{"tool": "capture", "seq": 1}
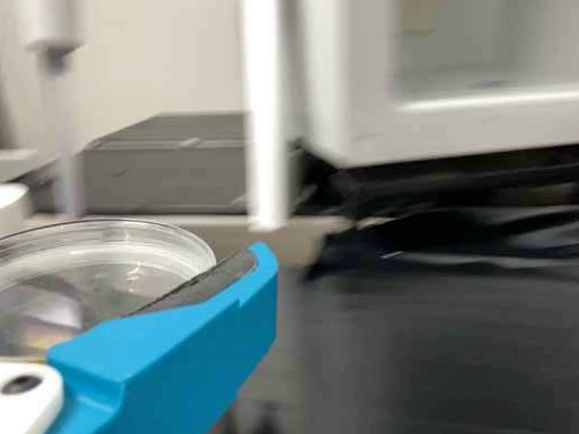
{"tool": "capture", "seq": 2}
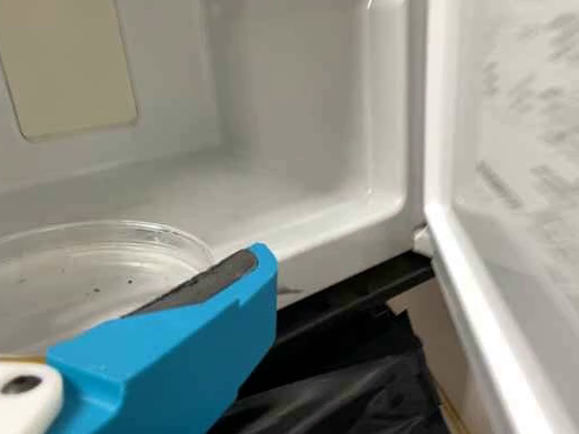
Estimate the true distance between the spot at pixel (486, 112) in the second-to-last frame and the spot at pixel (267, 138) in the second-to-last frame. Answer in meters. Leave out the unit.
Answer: 0.129
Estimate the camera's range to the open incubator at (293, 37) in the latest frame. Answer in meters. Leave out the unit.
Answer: 0.353
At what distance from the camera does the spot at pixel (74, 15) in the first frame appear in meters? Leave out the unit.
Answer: 0.307
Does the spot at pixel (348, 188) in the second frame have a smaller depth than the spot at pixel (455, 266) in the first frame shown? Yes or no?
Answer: No.
